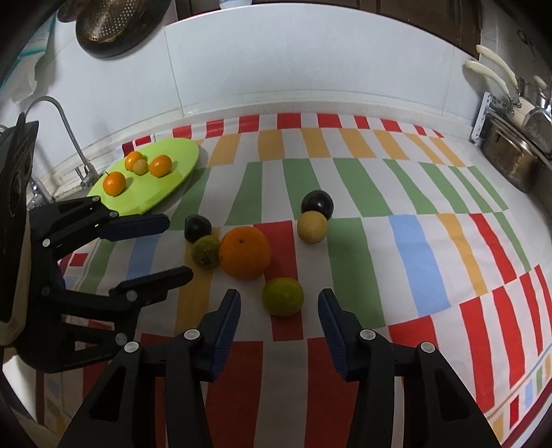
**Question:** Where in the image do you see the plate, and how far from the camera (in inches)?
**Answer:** <186, 151>, 11 inches

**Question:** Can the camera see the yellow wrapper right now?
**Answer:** no

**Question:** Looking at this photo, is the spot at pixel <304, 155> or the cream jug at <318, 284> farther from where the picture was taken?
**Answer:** cream jug not visible

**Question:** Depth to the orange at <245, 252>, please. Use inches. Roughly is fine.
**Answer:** ~6 inches

